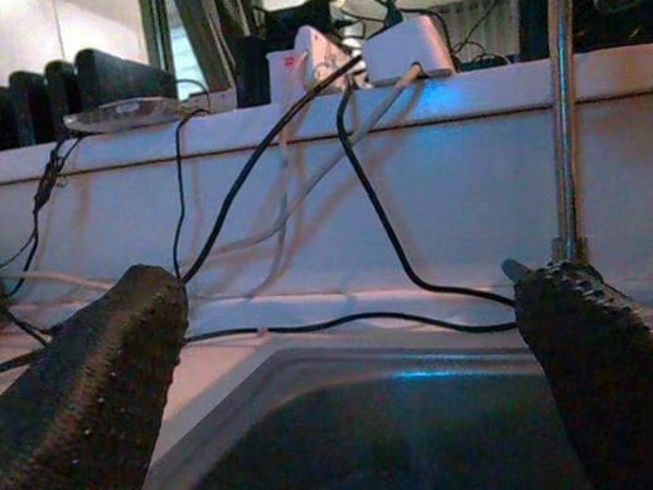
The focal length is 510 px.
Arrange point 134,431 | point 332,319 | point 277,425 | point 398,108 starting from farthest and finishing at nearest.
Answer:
1. point 332,319
2. point 398,108
3. point 277,425
4. point 134,431

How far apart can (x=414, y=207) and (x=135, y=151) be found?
308mm

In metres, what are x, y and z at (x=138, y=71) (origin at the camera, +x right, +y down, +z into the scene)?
(-0.259, -0.240, 0.691)

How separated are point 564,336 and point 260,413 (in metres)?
0.331

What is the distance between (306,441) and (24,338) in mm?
421

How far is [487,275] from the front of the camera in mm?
475

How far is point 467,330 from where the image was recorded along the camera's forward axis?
47.5cm

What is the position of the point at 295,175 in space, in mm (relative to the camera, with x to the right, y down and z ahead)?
(-31, -70, 510)

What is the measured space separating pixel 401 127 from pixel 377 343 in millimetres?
206

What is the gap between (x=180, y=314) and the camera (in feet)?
0.302

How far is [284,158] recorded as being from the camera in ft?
1.662

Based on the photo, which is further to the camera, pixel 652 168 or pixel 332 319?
pixel 332 319

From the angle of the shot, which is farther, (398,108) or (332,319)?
(332,319)

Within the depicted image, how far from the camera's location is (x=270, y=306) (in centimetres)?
55.0

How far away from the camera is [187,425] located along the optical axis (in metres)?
0.368

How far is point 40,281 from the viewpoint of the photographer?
645mm

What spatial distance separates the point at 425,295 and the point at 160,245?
30.1 cm

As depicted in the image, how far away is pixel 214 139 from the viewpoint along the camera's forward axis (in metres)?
0.519

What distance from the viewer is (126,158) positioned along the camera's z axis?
0.557m

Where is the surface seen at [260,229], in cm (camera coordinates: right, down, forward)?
(-7.0, -1.6, 53.9)

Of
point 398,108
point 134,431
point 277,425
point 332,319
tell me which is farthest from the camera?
point 332,319

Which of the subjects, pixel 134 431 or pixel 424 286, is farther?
pixel 424 286

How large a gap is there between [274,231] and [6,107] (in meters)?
0.516
